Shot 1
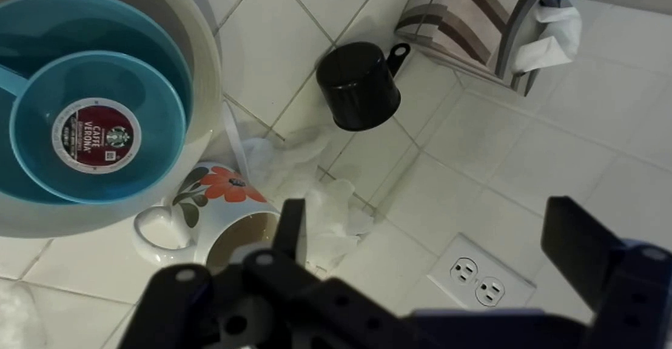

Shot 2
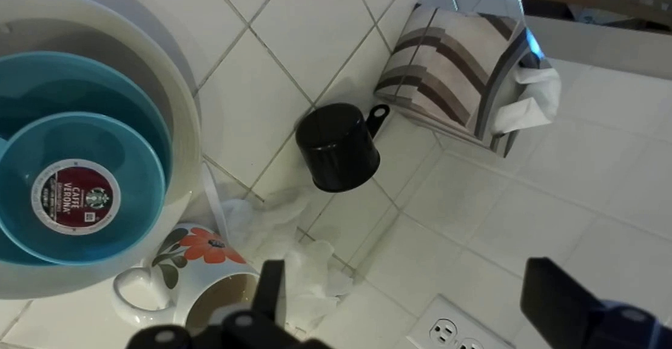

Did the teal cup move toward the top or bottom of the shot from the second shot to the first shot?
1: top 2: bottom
1: top
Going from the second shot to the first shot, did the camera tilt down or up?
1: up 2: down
2: down
